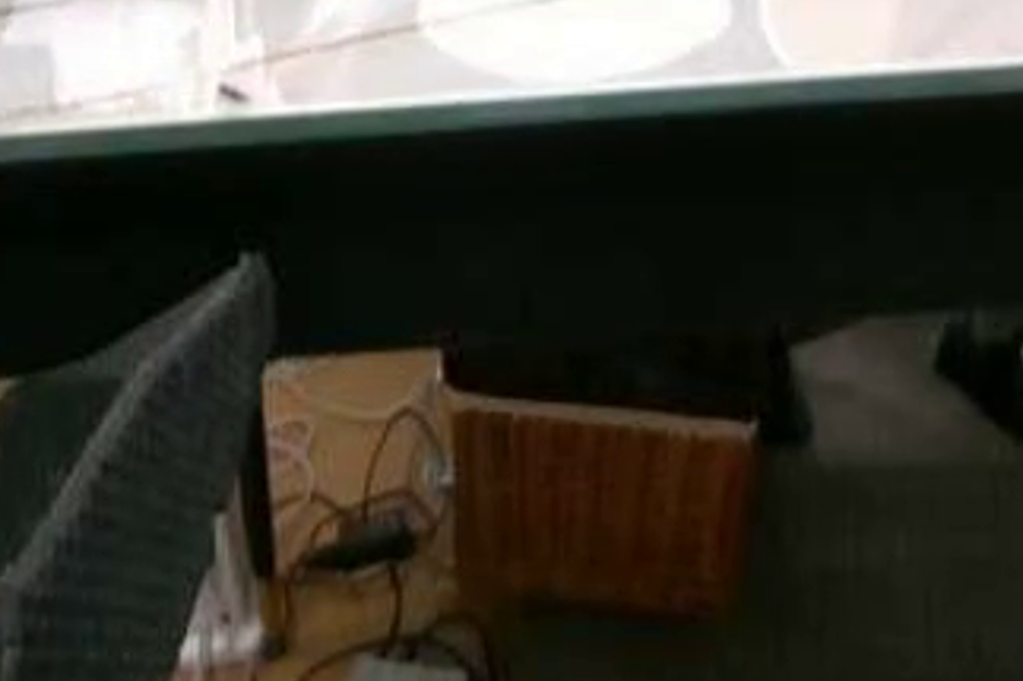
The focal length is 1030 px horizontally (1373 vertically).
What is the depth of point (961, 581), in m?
1.117
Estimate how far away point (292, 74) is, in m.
0.212
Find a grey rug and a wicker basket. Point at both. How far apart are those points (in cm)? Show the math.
Grey rug: at (954, 597), depth: about 110.1 cm
Wicker basket: at (584, 508), depth: about 105.4 cm
Difference across the image: about 40.5 cm
Depth difference = 110.1 - 105.4 = 4.7 cm
Total distance = sqrt(difference across the image^2 + depth difference^2) = sqrt(40.5^2 + 4.7^2) = 40.8 cm
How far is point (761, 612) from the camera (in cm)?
109.7
